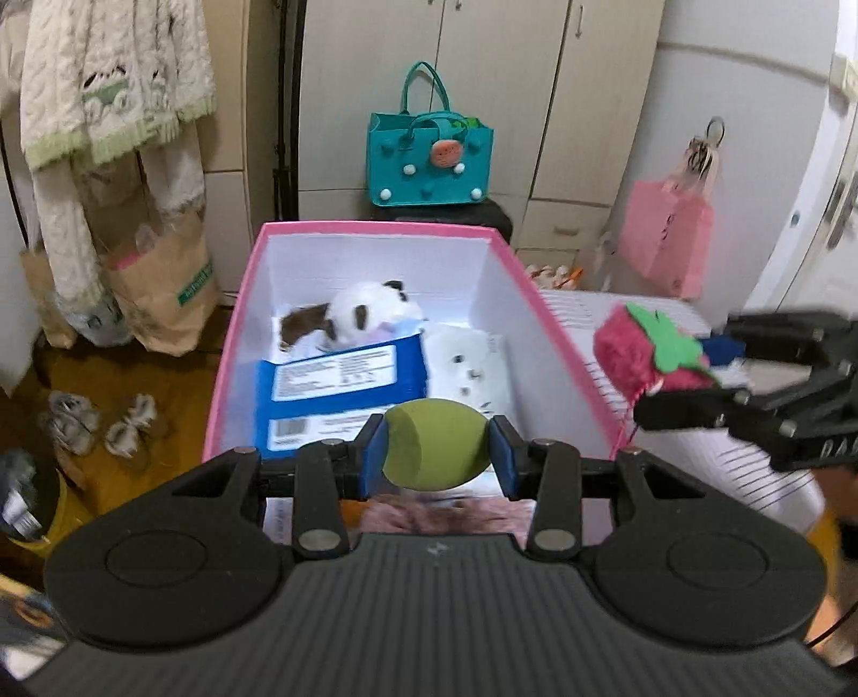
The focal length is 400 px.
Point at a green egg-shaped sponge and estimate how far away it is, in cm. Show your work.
Position in the image: (435, 442)
Endpoints: (436, 398), (436, 490)
Span in pixels = 490 - 398 = 92 px
True span ~ 3.6 cm
Distance = focal length * true span / span in pixels = 400 * 3.6 / 92 = 15.7 cm
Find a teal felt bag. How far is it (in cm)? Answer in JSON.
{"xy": [429, 161], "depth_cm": 87.7}
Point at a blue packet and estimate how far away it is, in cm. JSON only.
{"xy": [342, 386], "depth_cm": 26.5}
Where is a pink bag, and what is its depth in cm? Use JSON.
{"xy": [664, 237], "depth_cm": 95.8}
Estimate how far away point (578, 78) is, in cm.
95.1
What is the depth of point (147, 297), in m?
0.83
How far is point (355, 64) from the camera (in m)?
0.83
